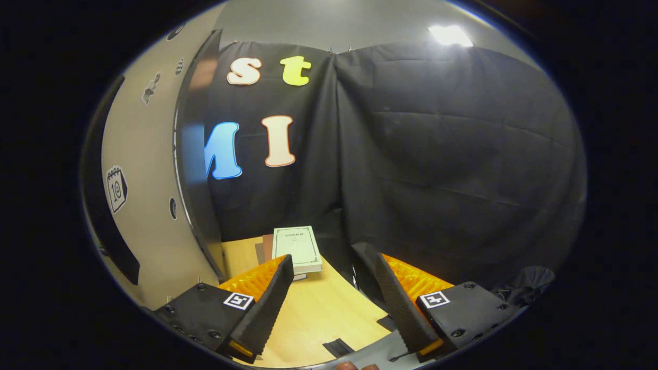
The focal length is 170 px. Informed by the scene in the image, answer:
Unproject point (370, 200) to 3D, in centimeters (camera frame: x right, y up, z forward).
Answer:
(20.5, -8.6, 81.8)

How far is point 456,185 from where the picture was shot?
1.857ft

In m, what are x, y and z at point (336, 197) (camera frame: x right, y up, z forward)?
(0.041, -0.081, 0.941)

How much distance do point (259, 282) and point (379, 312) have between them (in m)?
0.465

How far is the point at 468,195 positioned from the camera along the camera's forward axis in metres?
0.532

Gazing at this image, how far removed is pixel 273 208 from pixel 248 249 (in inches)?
11.51

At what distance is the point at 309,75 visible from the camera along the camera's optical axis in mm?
850

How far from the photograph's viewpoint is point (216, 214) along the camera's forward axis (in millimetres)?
683

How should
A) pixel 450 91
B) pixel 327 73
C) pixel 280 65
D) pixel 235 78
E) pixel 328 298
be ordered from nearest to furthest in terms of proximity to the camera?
pixel 328 298, pixel 450 91, pixel 235 78, pixel 280 65, pixel 327 73

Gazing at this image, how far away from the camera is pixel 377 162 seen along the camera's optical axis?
0.797 meters

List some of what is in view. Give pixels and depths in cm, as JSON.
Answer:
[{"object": "books", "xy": [295, 246], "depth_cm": 54.0}]

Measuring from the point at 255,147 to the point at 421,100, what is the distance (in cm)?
83.8

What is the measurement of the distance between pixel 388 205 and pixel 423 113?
0.527m

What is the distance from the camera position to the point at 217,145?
0.639 metres

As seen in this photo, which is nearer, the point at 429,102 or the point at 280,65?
the point at 429,102

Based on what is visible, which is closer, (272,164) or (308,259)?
(308,259)

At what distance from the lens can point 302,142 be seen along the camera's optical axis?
896 mm

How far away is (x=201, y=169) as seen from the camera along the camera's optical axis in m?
0.423
